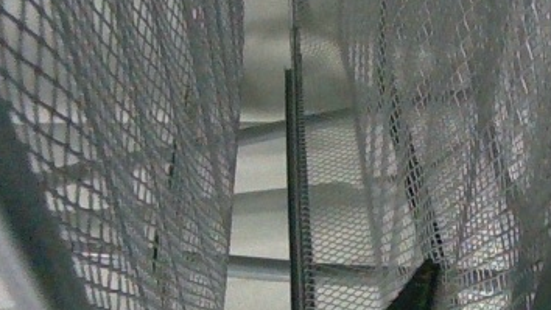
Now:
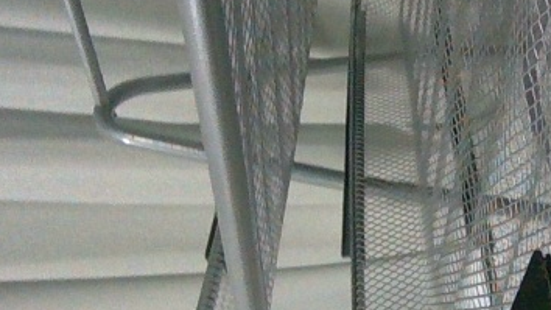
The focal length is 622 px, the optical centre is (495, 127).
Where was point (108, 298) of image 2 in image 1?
out of view
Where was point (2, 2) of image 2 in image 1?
out of view
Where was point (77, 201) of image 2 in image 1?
out of view
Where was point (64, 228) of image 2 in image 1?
out of view
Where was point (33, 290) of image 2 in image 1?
out of view
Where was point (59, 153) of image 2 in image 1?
out of view
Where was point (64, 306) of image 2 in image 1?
out of view
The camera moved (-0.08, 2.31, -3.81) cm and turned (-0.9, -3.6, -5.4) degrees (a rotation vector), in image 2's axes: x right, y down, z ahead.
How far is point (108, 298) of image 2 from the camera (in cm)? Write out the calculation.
Match in image 1: out of view, so can't triangulate
Depth ≈ 56.3 cm
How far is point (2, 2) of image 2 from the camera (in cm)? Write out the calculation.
Match in image 1: out of view, so can't triangulate
Depth ≈ 37.8 cm
